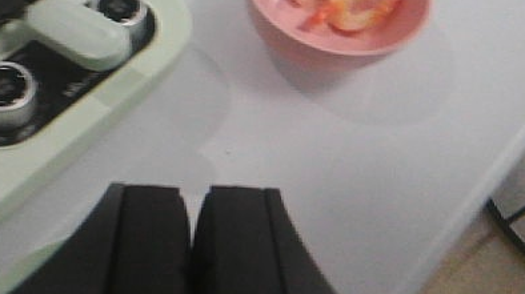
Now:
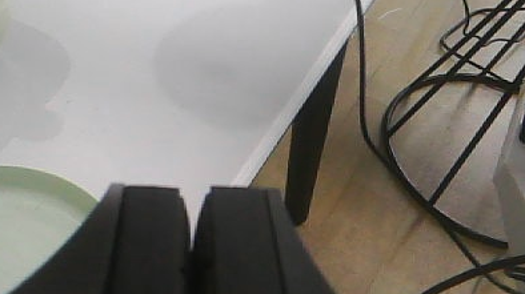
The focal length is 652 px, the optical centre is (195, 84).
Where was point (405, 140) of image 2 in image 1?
hidden
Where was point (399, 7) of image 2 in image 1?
hidden
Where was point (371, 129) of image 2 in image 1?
hidden
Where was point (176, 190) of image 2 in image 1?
on the gripper
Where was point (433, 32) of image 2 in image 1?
out of view
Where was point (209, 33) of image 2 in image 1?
[391, 98]
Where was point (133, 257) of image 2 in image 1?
on the gripper
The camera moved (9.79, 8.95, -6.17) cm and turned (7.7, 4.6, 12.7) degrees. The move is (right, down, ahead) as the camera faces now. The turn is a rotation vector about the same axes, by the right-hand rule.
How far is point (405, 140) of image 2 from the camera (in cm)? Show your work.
Same point in image 1: hidden, so can't triangulate
Estimated depth ≈ 154.7 cm
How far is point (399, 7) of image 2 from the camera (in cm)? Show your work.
Same point in image 1: hidden, so can't triangulate
Estimated depth ≈ 188.1 cm
